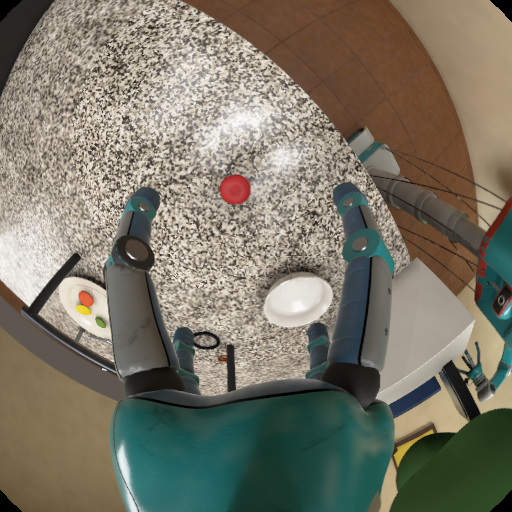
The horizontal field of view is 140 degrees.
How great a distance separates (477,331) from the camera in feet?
5.922

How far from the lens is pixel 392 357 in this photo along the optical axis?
15.43 inches

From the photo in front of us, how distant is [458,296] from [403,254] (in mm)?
3756

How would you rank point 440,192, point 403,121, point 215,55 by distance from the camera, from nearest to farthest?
1. point 215,55
2. point 403,121
3. point 440,192

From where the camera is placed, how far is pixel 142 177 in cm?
31.5

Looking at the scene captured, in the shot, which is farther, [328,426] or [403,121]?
[403,121]

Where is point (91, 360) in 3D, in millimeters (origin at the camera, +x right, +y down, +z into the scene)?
(-304, 193, 267)

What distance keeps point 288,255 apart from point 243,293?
0.139m

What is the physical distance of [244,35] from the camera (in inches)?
28.65

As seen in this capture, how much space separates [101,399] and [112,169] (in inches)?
226.73

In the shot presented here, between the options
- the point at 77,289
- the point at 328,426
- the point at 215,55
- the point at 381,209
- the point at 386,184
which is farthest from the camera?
the point at 386,184

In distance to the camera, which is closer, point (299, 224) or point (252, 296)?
point (299, 224)

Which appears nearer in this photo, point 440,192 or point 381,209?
point 381,209

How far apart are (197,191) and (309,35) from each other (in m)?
1.366

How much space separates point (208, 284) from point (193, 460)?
1.466 feet

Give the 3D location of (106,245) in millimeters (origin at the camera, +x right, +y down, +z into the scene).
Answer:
(-326, -23, 375)

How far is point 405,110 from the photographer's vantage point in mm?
996

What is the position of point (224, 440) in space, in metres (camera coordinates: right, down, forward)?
(-0.005, 0.028, 0.022)

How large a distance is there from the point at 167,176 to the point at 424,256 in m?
2.483

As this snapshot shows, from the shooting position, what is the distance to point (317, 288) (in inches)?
18.70

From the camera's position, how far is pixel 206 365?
65.6cm

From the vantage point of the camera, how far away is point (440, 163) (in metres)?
1.219

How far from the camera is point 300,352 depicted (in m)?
0.659
